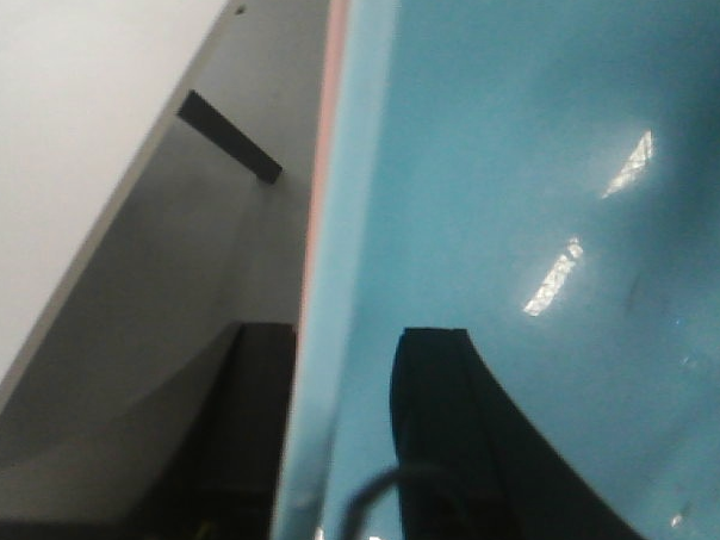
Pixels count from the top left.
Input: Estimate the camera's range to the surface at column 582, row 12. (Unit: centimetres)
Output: The surface at column 582, row 12 sits about 18.6 centimetres away.
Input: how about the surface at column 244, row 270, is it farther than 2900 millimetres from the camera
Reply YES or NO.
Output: NO
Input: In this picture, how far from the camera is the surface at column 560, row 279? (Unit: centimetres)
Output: The camera is 20.0 centimetres from the surface at column 560, row 279.
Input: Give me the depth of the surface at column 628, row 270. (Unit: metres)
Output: It's about 0.199 metres away.
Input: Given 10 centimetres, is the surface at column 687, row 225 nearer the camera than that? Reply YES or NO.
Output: NO
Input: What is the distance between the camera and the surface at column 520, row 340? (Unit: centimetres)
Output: That's 20.6 centimetres.
